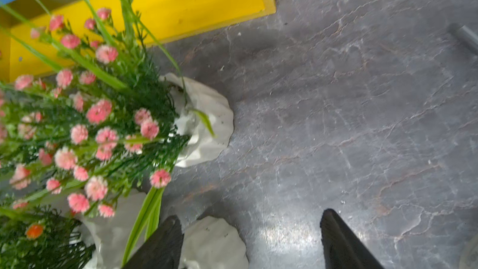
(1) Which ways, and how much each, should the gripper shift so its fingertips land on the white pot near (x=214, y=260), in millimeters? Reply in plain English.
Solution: The fingertips will meet the white pot near (x=214, y=260) after a gripper-frame move of 32 mm to the left, 115 mm down and 54 mm forward.
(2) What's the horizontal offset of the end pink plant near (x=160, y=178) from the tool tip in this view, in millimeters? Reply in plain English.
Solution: Relative to the jaws, the side-to-side position of the end pink plant near (x=160, y=178) is 50 mm to the left.
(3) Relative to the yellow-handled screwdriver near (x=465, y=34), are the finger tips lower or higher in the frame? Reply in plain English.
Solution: In the frame, the finger tips appear lower than the yellow-handled screwdriver near (x=465, y=34).
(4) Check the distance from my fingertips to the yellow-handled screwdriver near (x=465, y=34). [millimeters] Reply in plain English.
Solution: The yellow-handled screwdriver near (x=465, y=34) sits 256 mm from the gripper's fingertips.
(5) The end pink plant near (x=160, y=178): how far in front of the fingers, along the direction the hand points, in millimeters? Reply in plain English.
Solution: Only counting the approach direction, the end pink plant near (x=160, y=178) is forward of the fingertip plane by 26 mm.
